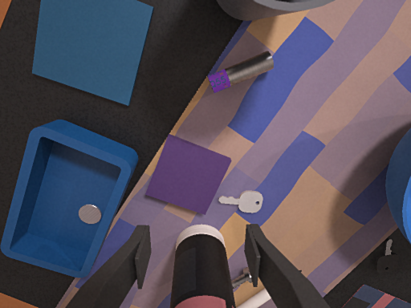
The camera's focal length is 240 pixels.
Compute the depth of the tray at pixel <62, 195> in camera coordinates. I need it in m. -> Roughly 0.222 meters.
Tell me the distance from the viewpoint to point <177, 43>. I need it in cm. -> Point <177, 43> sits about 18.9 centimeters away.
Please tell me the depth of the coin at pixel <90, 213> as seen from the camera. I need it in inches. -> Its depth is about 9.0 inches.
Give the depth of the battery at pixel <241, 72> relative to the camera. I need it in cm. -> Maybe 18.2 centimeters.
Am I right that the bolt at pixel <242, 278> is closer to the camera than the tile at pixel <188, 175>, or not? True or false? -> false
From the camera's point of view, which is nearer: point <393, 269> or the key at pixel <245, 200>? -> The key at pixel <245, 200> is in front.
